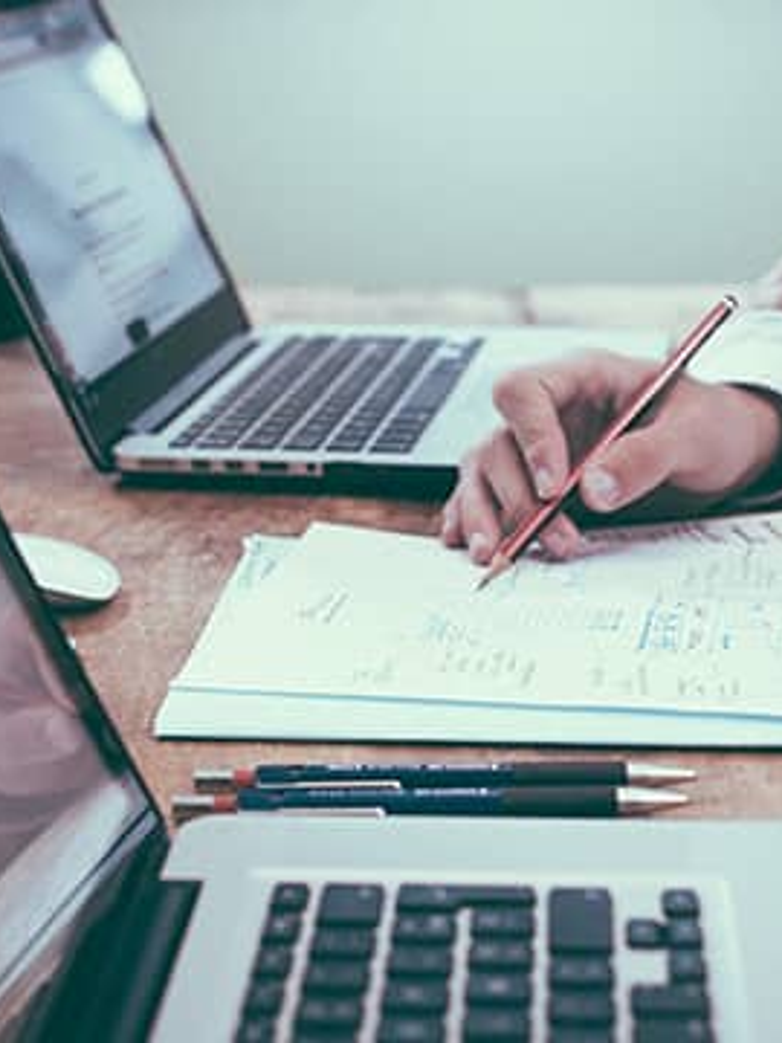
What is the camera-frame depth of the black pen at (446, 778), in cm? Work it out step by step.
Edge pixels: (193, 778), (694, 772)
Physical size across the view: about 19.5 cm
Size in pixels = sqrt((694 - 193)^2 + (778 - 772)^2) = 501 px
Focal length: about 1450 px
Distance = focal length * physical size / size in pixels = 1450 * 19.5 / 501 = 56.4 cm
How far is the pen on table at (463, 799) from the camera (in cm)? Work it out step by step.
Edge pixels: (173, 799), (689, 799)
Physical size across the view: about 19.4 cm
Size in pixels = 689 - 173 = 516 px
Distance = focal length * physical size / size in pixels = 1450 * 19.4 / 516 = 54.5 cm
